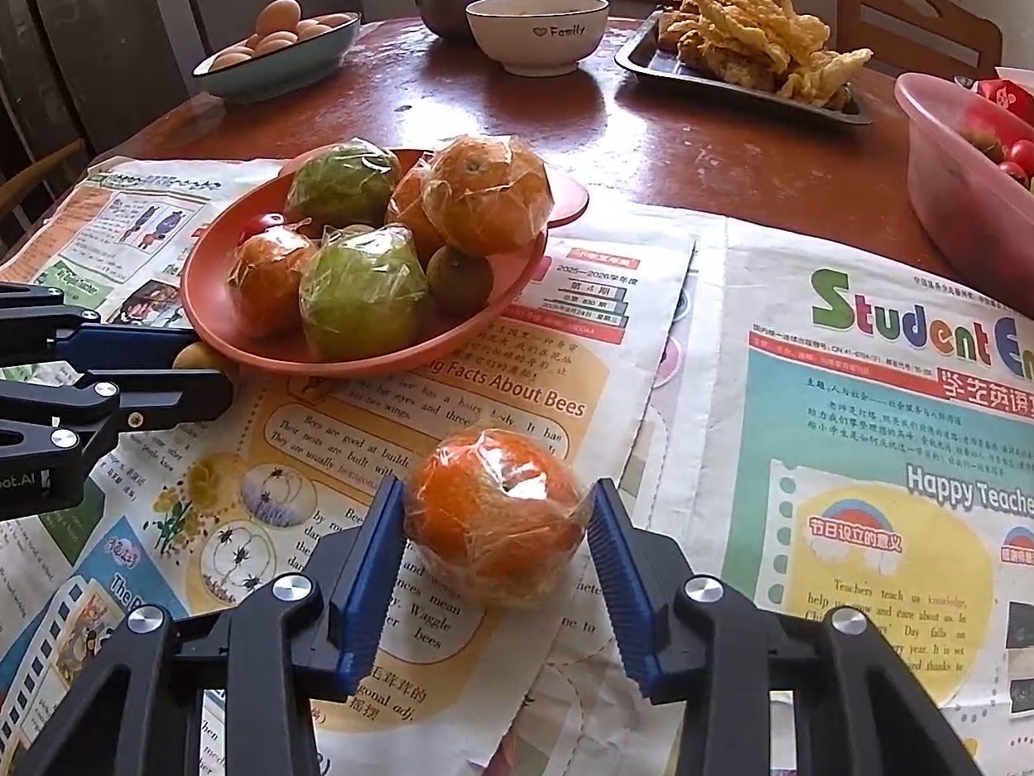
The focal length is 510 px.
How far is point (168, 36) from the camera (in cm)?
58.9
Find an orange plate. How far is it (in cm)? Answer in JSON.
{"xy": [205, 301], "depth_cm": 18.4}
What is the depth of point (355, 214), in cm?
19.7
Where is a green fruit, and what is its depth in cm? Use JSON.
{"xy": [362, 290], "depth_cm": 14.6}
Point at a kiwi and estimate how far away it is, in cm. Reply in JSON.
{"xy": [459, 278], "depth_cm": 17.0}
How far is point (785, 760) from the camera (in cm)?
8.2
